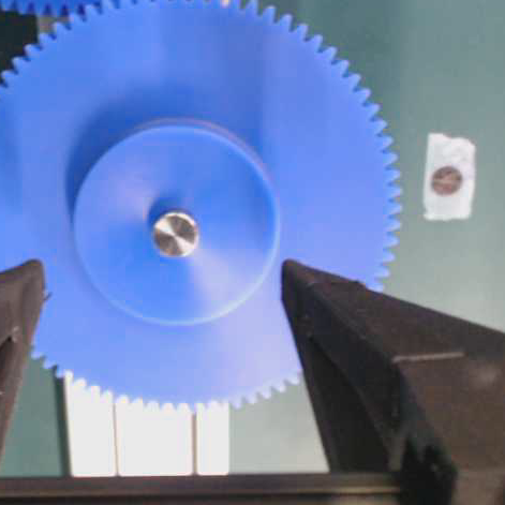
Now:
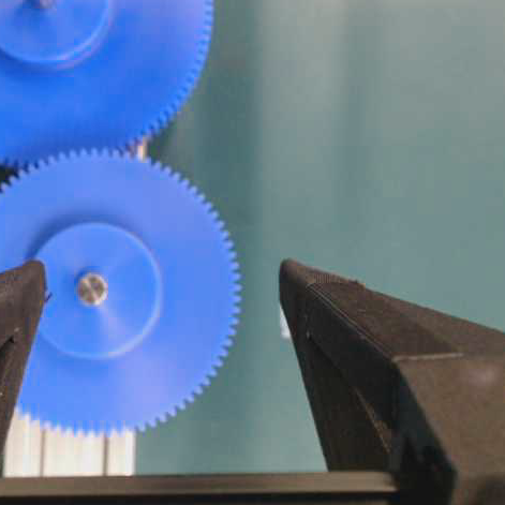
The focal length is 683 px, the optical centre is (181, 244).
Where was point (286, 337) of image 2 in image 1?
[433, 222]
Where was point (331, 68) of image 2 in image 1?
out of view
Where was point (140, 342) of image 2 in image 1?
[249, 295]
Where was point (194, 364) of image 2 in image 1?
hidden
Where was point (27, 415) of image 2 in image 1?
[94, 387]
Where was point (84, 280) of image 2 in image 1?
[162, 223]
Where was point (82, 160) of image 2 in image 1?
[135, 9]
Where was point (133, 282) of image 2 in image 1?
[237, 216]
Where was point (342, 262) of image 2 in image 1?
out of view
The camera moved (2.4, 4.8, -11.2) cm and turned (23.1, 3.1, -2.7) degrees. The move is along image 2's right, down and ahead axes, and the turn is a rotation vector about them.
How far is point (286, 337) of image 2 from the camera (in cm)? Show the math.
Same point in image 1: (433, 222)
Lens distortion: small
Corrected for the turn = (433, 222) rotated by (-23.1, -3.1, 2.7) degrees = (403, 520)
Disparity in y = 520 - 337 = 183 px
Pixels from centre = 520 - 244 = 276 px
Depth = (focal length * move down - pixels from centre * move ahead) / disparity = (683 * 4.8 - 276 * (-11.2)) / 183 = (3278.4 - (-3091.2)) / 183 = 6369.6 / 183 = 34.8 cm
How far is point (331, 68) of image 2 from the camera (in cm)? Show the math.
Same point in image 1: out of view, so can't triangulate
Depth: about 36.4 cm
